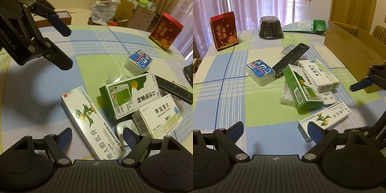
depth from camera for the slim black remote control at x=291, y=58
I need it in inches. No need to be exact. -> 14 inches
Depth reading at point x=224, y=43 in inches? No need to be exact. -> 16 inches
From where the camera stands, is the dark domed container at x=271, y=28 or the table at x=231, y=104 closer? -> the table
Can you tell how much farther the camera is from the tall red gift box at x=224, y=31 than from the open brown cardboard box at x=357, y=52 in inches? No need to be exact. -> 2 inches
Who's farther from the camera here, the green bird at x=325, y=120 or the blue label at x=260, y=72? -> the blue label
